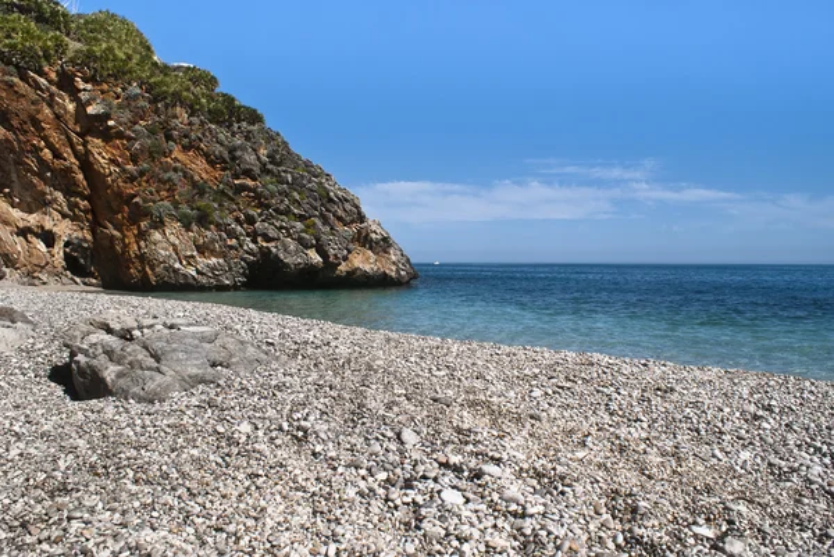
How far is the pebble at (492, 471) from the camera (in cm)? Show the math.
Endpoints: (479, 467), (503, 473)
Actual size ≈ 30.9 cm
Size in the image = √((503 - 479)² + (473 - 467)²) = 25 px
Focal length ≈ 540 px
Depth = focal length · actual size / size in the image = 540 · 30.9 / 25 = 667.4 cm
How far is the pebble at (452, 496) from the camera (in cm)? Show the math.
Endpoints: (439, 496), (465, 499)
Actual size ≈ 30.0 cm
Size in the image = √((465 - 439)² + (499 - 496)²) = 26 px
Depth = focal length · actual size / size in the image = 540 · 30.0 / 26 = 623.1 cm
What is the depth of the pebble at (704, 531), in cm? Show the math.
Endpoints: (689, 527), (715, 535)
Actual size ≈ 30.7 cm
Size in the image = √((715 - 689)² + (535 - 527)²) = 27 px
Depth = focal length · actual size / size in the image = 540 · 30.7 / 27 = 614.0 cm
